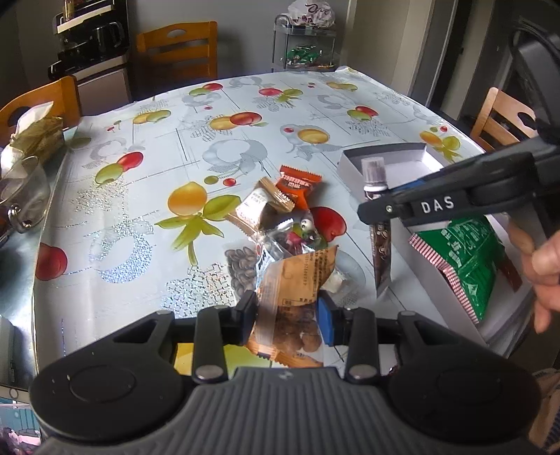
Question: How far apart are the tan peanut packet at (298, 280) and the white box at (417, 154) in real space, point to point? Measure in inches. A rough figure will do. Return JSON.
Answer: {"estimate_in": 15}

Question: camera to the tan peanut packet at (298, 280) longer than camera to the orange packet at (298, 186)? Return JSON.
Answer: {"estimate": false}

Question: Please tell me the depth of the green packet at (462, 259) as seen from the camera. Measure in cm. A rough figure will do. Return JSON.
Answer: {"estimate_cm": 21}

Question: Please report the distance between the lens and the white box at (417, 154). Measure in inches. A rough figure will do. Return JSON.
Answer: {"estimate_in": 16}

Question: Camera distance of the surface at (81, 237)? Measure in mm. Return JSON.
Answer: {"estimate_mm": 261}

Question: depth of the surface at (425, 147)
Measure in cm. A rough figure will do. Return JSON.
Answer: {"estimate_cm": 40}

